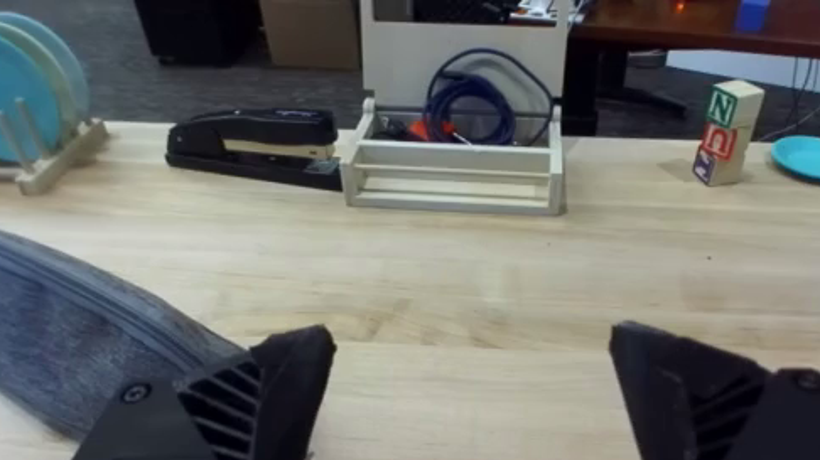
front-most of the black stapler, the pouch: the pouch
